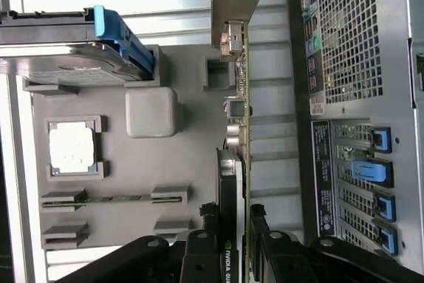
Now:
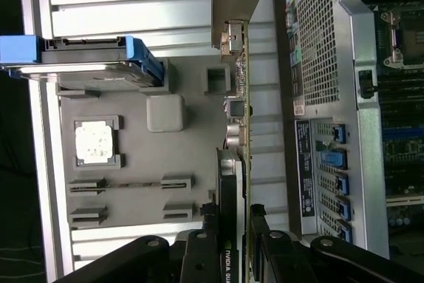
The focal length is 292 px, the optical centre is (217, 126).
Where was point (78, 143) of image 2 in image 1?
[53, 149]
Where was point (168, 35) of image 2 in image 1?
[161, 20]
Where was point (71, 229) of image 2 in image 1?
[45, 250]
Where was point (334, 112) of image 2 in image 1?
[372, 111]
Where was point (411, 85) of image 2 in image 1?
out of view
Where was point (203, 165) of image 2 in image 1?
[202, 174]
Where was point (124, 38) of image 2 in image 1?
[92, 10]
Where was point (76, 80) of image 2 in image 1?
[40, 70]
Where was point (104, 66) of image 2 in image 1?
[68, 49]
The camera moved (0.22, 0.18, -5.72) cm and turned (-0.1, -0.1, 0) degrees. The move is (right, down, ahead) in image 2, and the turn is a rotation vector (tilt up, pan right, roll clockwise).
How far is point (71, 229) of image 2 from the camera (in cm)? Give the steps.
In image 1: (45, 250)
Lens distortion: small
Without the rotation = (45, 250) rotated by (0.1, 0.1, 0) degrees = (46, 249)
Parallax in x = 46 - 71 = -25 px
Pixels from centre = 46 - 217 = -171 px
Depth = (focal length × move right - pixels from centre × move ahead) / parallax = (292 × 0.22 - (-171) × (-5.72)) / (-25) = (64.24 - 978.12) / (-25) = -913.88 / (-25) = 36.6 cm
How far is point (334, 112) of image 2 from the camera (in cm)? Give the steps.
In image 1: (372, 111)
Lens distortion: small
Without the rotation = (372, 111) rotated by (0.1, 0.1, 0) degrees = (373, 110)
Parallax in x = 373 - 334 = 39 px
Pixels from centre = 373 - 217 = 156 px
Depth = (focal length × move right - pixels from centre × move ahead) / parallax = (292 × 0.22 - 156 × (-5.72)) / 39 = (64.24 - (-892.32)) / 39 = 956.56 / 39 = 24.5 cm
